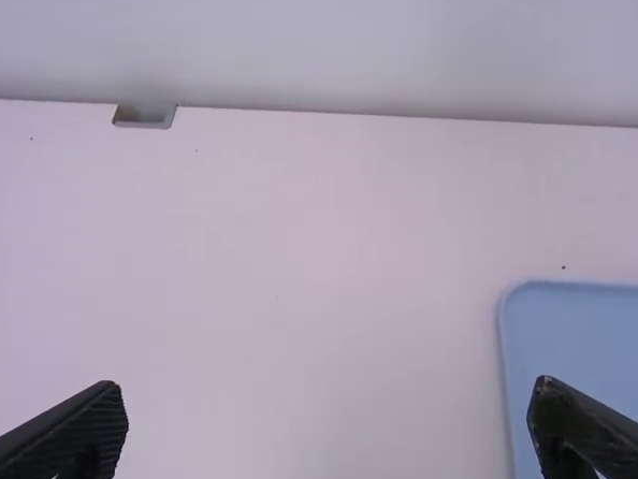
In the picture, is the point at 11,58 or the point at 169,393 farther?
the point at 11,58

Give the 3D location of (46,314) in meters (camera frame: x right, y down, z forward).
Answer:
(-0.228, 0.062, 0.349)

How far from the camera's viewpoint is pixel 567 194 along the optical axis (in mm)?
390

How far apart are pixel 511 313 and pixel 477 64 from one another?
23.8 centimetres

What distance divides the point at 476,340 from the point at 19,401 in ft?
1.168

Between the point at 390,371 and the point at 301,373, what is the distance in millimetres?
68

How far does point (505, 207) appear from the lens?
1.265 ft

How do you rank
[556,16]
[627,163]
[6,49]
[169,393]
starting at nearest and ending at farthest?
[169,393], [556,16], [627,163], [6,49]

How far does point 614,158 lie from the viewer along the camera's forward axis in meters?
0.408

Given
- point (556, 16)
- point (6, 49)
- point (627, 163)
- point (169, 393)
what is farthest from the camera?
point (6, 49)

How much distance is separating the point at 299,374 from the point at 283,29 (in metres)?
0.305

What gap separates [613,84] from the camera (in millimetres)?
409

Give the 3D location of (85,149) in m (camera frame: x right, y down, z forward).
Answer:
(-0.238, -0.091, 0.431)

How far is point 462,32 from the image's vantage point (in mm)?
376

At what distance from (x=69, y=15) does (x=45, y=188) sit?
16.4cm

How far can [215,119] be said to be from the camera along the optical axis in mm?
445

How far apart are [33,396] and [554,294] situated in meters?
0.421

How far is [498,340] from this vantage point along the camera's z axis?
32.8 cm

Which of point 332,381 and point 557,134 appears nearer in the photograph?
point 332,381

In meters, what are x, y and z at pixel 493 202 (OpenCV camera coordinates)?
(0.161, -0.034, 0.388)

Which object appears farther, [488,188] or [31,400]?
[488,188]

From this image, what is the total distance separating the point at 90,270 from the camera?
36.7 cm

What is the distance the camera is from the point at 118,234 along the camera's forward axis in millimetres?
383
